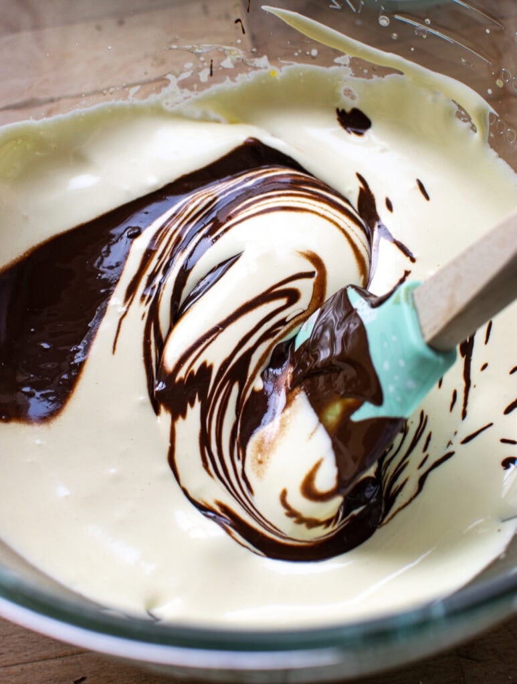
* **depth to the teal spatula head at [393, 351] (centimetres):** 37.3
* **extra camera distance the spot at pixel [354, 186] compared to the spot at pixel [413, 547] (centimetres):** 6.8
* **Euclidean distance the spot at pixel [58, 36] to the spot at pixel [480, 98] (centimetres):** 20.8
